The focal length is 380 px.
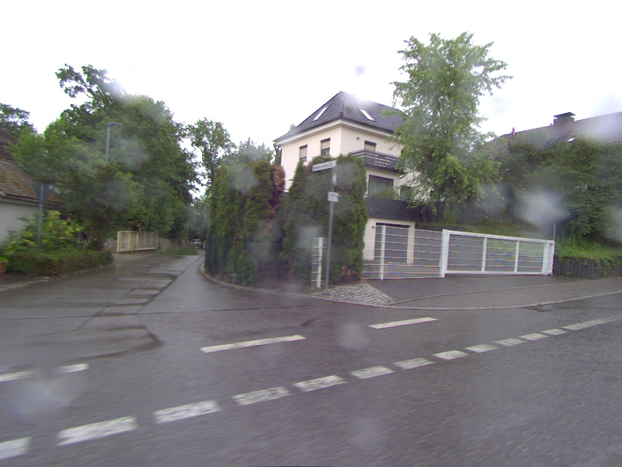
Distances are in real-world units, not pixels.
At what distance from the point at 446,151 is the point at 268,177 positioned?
10797 mm

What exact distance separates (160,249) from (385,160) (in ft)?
61.1

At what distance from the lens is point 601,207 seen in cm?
1573

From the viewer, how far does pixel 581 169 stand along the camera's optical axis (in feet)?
55.5

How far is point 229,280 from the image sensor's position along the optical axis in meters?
10.6

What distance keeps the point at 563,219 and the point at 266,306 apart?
1644 centimetres

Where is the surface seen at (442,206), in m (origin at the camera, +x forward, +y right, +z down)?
(21.33, 7.24, -1.45)

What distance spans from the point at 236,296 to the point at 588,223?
48.2ft

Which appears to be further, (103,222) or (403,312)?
(103,222)

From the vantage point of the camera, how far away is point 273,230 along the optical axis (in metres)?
10.3

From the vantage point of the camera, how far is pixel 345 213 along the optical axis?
948 cm

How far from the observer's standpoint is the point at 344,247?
950cm

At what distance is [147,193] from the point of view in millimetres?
26781

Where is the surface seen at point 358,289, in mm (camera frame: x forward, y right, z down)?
(9275, 1136, 1299)

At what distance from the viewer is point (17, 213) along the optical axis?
42.0ft

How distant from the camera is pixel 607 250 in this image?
15.7 metres

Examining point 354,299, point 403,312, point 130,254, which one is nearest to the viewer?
point 403,312

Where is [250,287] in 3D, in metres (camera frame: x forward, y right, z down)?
(9.79, -1.56, 1.34)

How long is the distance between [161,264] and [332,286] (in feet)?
32.8

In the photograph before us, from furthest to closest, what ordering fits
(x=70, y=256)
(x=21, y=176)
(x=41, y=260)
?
(x=21, y=176)
(x=70, y=256)
(x=41, y=260)

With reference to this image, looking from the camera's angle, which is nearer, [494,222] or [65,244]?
[65,244]

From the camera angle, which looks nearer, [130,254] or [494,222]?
[494,222]

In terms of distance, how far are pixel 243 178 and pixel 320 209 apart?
2.64m
